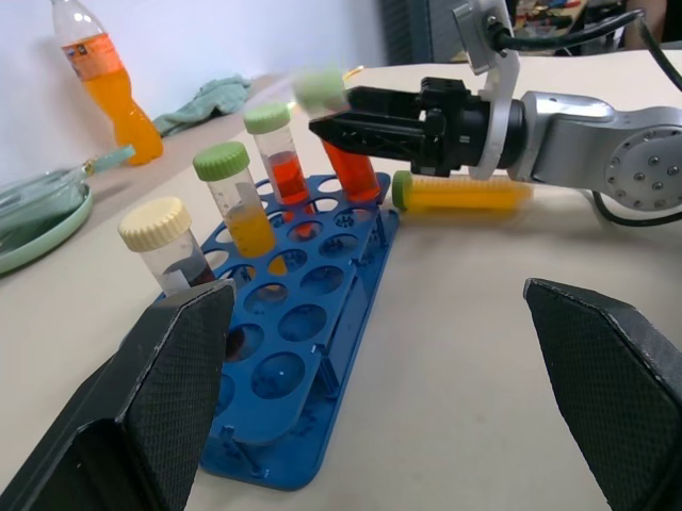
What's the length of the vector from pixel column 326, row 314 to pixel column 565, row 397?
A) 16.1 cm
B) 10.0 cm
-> A)
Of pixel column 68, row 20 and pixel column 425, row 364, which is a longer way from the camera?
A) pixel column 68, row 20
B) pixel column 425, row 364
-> A)
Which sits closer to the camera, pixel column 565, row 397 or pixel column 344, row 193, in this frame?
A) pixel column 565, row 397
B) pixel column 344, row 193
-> A)
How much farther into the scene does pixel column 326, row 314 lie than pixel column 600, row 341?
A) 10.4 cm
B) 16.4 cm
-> B)
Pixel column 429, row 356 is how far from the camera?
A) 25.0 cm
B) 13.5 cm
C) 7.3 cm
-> A)
